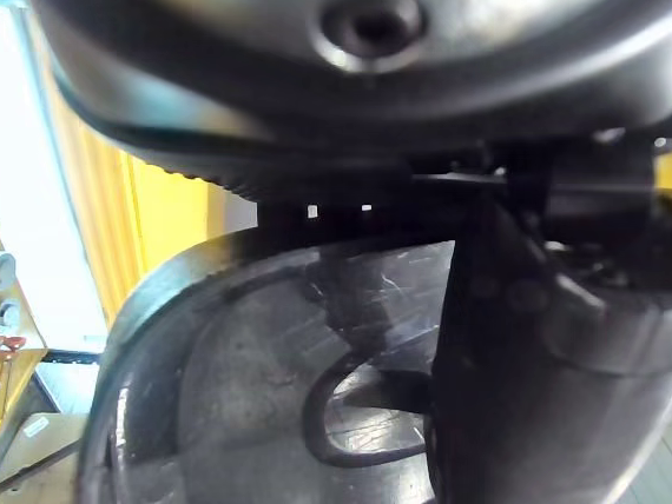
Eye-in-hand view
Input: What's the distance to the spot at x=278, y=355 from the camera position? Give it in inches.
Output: Somewhere near 3.8 in.
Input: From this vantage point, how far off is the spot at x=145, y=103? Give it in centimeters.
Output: That's 5.3 cm.
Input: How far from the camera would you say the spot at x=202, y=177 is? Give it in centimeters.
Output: That's 6.6 cm.
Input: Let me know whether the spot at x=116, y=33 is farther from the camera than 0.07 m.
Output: No
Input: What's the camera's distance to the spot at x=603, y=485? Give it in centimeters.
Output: I'd estimate 5.6 cm.
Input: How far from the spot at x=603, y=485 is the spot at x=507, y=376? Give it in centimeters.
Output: Roughly 2.6 cm.
